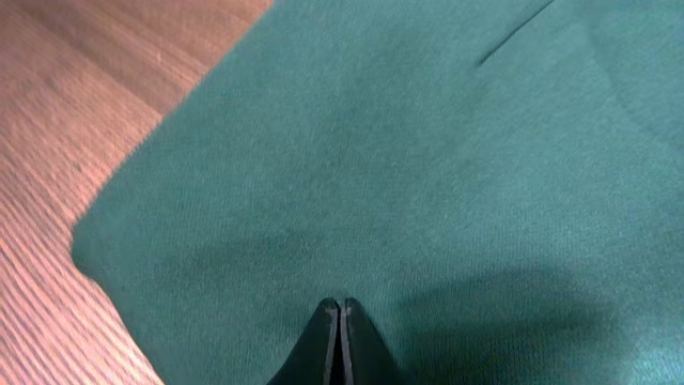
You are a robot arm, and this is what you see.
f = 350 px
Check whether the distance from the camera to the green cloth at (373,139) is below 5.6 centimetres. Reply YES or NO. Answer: NO
